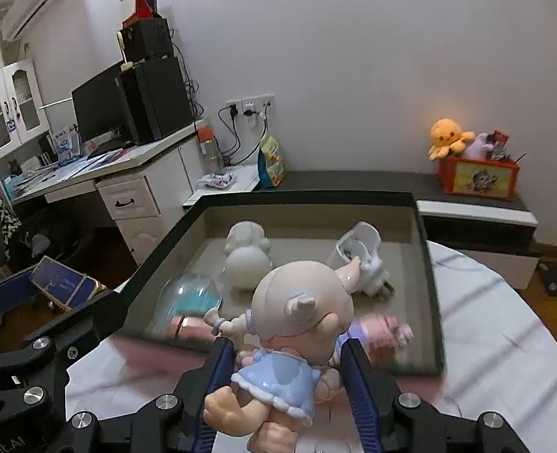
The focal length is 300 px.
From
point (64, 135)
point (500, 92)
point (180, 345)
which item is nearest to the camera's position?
point (180, 345)

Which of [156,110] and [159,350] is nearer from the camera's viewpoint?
[159,350]

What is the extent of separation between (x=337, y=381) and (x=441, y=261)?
243 mm

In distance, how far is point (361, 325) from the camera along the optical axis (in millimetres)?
177

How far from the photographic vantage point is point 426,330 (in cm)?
18.6

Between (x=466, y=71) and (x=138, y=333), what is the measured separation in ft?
4.393

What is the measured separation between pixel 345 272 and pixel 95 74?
196.8 cm

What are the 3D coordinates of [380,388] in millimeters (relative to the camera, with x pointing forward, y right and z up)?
(74, 30, -47)

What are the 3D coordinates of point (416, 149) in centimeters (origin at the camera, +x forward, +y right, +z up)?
(116.7, 59.1, 35.2)

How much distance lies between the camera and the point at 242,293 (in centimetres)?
29.1

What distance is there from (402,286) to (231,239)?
177mm

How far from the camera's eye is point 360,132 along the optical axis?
121.1cm

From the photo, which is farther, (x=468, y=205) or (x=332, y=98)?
(x=332, y=98)

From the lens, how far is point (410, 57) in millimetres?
968

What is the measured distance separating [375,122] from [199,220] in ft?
3.402

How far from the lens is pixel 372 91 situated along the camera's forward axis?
1.099 m

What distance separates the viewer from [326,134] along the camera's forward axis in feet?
4.138

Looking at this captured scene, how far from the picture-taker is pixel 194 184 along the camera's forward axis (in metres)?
1.305

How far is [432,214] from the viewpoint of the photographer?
92.3 cm

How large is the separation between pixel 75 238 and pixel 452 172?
2.015 m

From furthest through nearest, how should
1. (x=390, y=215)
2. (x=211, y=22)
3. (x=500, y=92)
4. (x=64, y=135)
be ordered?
(x=64, y=135) → (x=211, y=22) → (x=500, y=92) → (x=390, y=215)

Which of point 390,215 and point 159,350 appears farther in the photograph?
point 390,215

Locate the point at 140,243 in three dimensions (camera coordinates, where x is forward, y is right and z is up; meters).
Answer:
(1.215, -0.610, -0.059)
